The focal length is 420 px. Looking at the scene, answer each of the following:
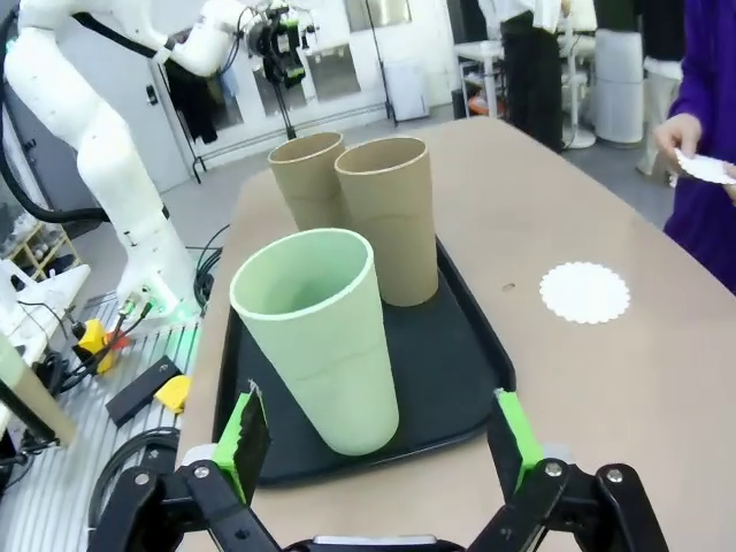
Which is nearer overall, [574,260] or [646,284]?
[646,284]

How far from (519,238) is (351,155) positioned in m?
0.233

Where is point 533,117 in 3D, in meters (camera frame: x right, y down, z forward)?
(0.858, -0.917, 2.017)

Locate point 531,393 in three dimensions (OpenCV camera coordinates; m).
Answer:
(0.129, 0.086, 0.317)

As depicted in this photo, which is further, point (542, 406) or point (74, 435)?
point (74, 435)

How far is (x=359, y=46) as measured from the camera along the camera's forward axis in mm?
3415

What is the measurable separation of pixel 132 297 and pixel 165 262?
0.105 meters

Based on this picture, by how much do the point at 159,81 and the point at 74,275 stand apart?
3117mm

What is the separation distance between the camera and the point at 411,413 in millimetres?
326

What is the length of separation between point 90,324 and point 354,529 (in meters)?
0.688

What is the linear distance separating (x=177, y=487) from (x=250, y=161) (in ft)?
13.379

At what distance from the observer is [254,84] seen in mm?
3420

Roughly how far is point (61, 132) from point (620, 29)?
3134mm

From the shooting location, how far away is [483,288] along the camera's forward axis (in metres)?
0.432

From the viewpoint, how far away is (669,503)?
0.688ft

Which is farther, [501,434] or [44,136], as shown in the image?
[44,136]

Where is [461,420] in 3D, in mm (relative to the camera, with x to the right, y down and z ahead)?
(68, 103, 308)

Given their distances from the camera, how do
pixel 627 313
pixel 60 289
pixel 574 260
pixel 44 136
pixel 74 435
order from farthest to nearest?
pixel 44 136 → pixel 60 289 → pixel 74 435 → pixel 574 260 → pixel 627 313

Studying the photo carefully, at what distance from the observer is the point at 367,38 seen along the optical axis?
3384 mm

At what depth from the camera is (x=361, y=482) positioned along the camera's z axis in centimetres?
28.9

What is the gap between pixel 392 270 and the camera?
40.3 cm

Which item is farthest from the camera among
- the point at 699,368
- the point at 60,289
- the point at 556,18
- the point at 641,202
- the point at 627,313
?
the point at 641,202

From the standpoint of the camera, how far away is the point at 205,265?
80.7 cm
